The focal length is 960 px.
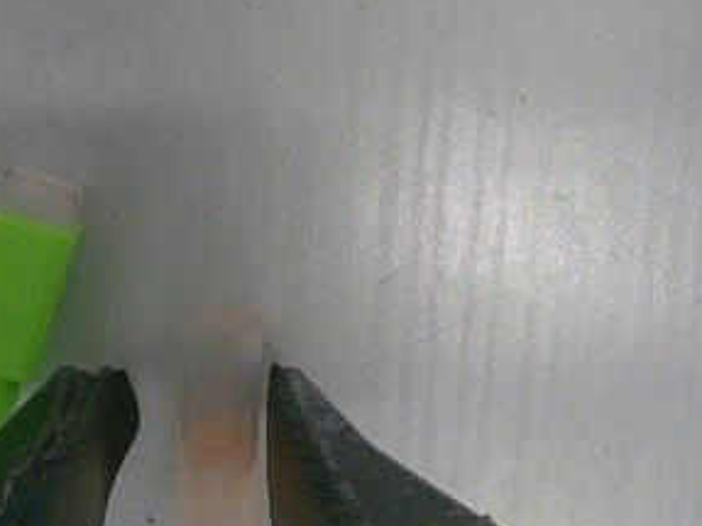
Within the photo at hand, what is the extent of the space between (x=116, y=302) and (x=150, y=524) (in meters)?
0.037

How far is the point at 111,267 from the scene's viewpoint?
14.5cm

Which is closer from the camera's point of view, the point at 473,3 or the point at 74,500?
the point at 74,500

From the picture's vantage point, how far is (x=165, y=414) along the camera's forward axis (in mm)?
150

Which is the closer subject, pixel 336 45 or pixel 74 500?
pixel 74 500

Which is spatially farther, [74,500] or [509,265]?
[509,265]

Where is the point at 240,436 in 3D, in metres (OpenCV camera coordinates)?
(-0.018, 0.028, 0.152)

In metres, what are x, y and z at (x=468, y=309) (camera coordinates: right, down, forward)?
(0.018, 0.007, 0.153)

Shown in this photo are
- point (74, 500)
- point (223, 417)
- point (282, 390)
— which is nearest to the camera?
point (74, 500)

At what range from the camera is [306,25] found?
0.143 meters

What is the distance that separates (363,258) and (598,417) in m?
0.045

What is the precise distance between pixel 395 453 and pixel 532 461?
0.85 inches

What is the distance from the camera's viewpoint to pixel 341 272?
0.491ft

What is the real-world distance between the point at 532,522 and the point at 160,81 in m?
0.091

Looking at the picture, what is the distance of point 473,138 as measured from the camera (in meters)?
0.149

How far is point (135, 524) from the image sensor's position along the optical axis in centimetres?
15.2

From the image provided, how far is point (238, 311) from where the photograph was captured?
149mm

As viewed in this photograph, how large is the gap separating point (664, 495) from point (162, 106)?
10.0 cm

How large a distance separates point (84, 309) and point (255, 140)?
37 mm

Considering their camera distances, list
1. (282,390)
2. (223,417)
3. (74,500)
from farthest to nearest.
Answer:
(223,417), (282,390), (74,500)

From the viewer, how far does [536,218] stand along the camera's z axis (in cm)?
15.2

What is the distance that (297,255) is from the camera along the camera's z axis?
0.148 m

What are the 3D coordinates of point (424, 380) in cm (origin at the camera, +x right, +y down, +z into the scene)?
(1.1, 1.8, 15.4)
